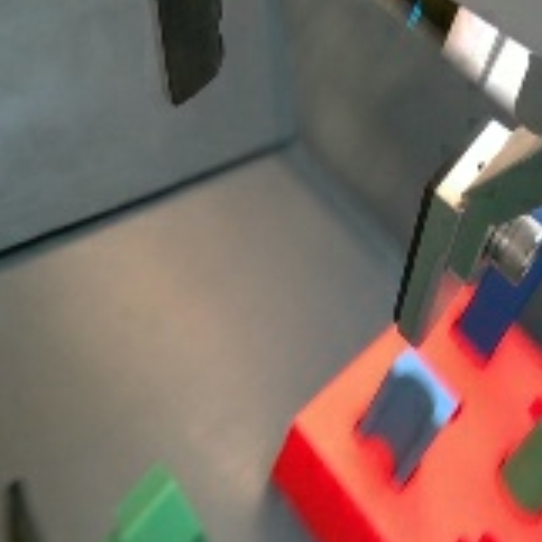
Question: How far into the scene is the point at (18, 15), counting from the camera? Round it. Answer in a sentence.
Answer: It's 0.40 m away.

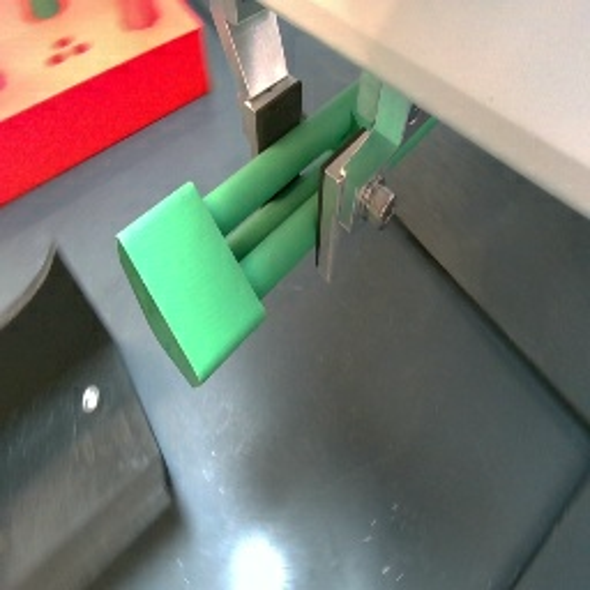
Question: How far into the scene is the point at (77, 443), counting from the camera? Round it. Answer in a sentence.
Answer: It's 0.21 m away.

